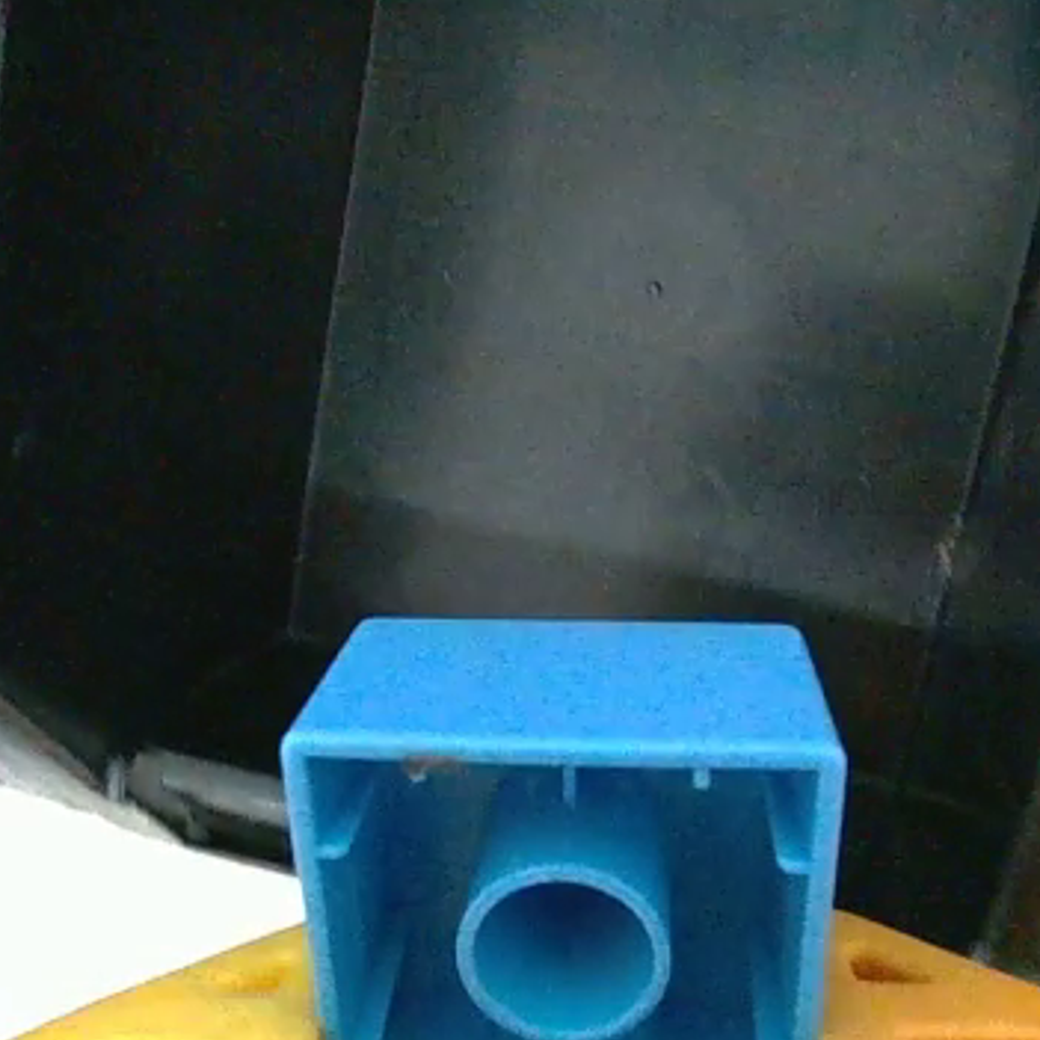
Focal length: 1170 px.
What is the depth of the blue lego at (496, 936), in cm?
6.8
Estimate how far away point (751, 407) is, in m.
0.167
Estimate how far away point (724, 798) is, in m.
0.078
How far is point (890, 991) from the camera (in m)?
0.075
